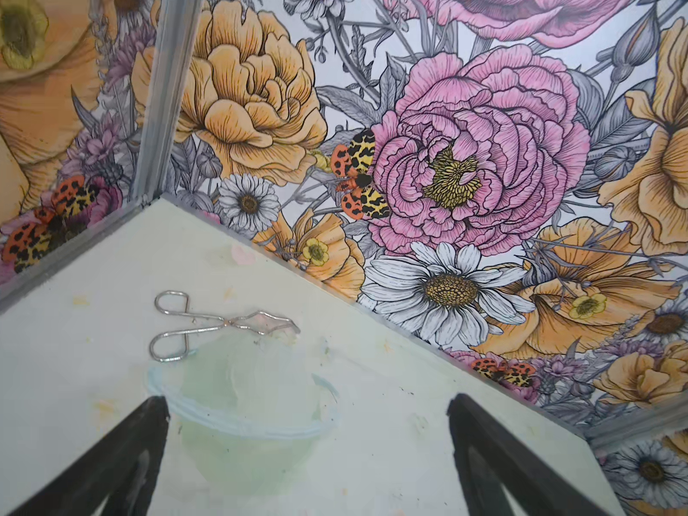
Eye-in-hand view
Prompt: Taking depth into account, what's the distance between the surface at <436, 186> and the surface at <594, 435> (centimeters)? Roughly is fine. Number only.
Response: 77

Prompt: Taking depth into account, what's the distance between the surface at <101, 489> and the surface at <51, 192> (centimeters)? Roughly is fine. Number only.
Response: 45

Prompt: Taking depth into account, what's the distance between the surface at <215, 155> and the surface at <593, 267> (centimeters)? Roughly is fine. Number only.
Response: 72

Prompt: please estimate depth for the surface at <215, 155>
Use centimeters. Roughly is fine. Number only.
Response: 52

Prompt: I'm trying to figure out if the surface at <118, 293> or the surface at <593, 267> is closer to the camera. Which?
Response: surface at <118, 293>

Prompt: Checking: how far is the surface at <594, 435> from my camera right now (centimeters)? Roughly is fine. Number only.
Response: 83

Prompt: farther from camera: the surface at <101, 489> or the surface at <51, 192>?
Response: surface at <51, 192>

